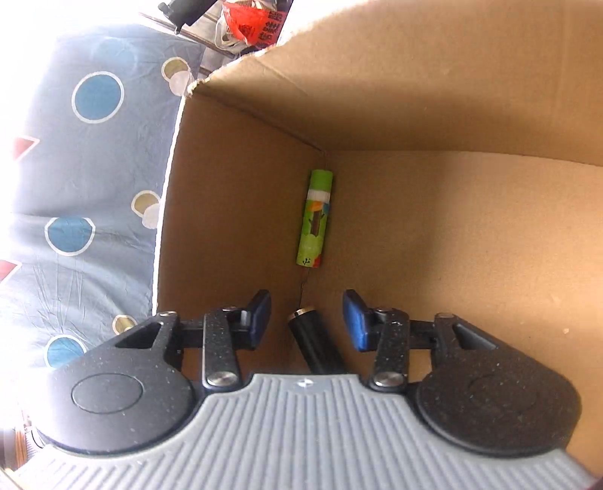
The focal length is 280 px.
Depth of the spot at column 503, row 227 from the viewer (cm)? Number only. 13.1
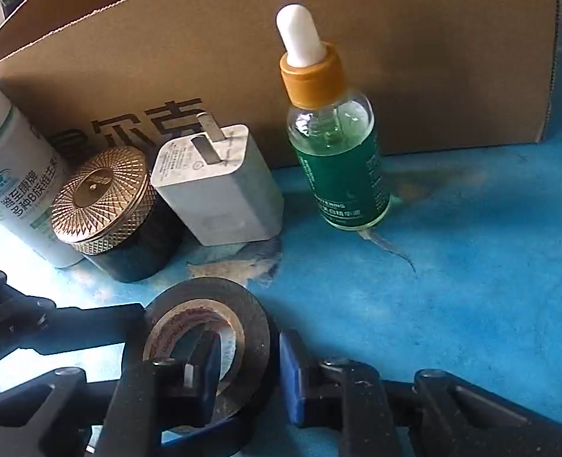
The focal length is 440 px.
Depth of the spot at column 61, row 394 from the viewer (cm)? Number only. 7.4
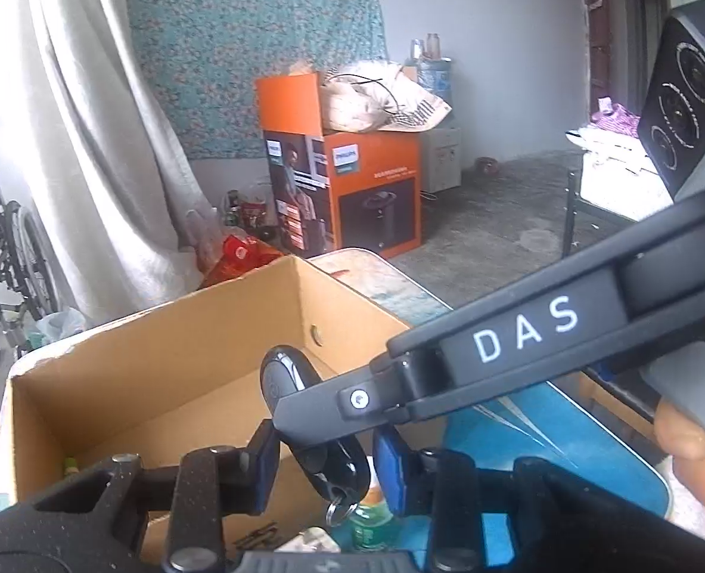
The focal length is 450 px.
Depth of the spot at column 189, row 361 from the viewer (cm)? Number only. 41.2
